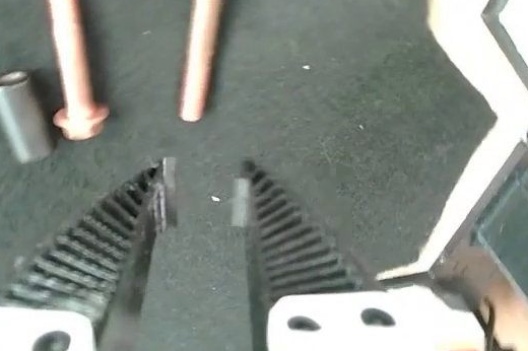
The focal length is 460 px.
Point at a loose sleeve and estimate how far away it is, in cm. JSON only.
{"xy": [22, 118], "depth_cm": 18.7}
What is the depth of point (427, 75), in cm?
18.4
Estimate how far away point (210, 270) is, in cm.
23.5
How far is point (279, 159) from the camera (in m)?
0.201
